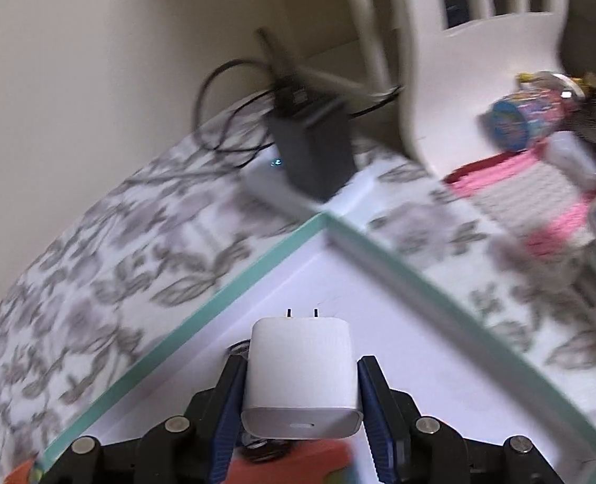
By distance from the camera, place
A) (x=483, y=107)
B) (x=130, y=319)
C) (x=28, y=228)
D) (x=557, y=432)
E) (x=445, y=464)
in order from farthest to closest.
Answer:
1. (x=28, y=228)
2. (x=483, y=107)
3. (x=130, y=319)
4. (x=557, y=432)
5. (x=445, y=464)

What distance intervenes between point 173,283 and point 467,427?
23.5 centimetres

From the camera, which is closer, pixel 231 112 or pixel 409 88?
pixel 409 88

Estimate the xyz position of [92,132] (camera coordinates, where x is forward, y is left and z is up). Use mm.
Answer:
(372, 286, 163)

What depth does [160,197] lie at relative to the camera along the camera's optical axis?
0.343 metres

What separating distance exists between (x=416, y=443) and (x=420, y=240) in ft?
0.532

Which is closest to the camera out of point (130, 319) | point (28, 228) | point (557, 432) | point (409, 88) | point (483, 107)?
point (557, 432)

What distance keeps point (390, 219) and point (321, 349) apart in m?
0.142

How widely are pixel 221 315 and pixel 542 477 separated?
0.190 meters

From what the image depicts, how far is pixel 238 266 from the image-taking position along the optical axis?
0.244 metres

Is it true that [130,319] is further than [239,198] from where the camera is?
No

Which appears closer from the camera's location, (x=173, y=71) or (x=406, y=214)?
(x=406, y=214)

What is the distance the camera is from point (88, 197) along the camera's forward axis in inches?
15.95

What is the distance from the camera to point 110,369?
217mm

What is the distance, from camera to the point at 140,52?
0.354m

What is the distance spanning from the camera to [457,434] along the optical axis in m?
0.065

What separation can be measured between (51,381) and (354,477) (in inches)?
11.47

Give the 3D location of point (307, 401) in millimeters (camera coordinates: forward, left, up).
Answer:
(97, -3, -52)

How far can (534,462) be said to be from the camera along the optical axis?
0.162 feet

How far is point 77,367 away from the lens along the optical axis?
228 millimetres

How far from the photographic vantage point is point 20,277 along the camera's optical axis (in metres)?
0.373

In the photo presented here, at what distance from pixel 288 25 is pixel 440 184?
359 mm

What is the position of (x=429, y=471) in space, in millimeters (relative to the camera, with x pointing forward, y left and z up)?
(56, -30, -51)
